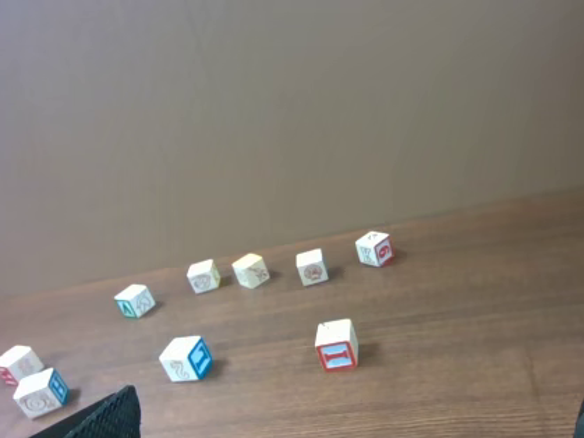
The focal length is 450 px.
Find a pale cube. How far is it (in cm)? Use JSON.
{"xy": [42, 392], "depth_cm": 42.1}
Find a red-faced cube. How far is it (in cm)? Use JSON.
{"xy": [372, 244], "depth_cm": 52.0}
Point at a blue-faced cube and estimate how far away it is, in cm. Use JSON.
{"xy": [187, 356], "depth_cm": 40.8}
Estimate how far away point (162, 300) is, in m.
0.588
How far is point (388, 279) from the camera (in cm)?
49.9
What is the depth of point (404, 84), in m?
0.544
